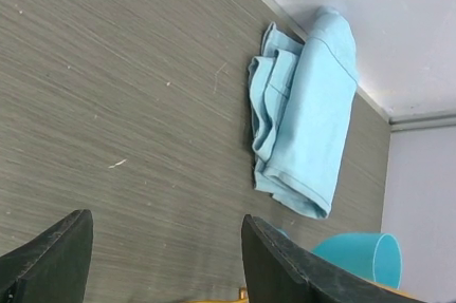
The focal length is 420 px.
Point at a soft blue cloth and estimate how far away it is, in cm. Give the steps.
Position in the image: (302, 84)
Endpoints: (277, 199), (313, 25)
Span in the image = sqrt((313 - 277)**2 + (199 - 25)**2) = 178 px
True span ~ 27.8 cm
Depth = focal length * true span / span in the image = 420 * 27.8 / 178 = 65.6 cm
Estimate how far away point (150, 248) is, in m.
0.475
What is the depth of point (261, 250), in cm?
11.5
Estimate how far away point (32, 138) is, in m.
0.388
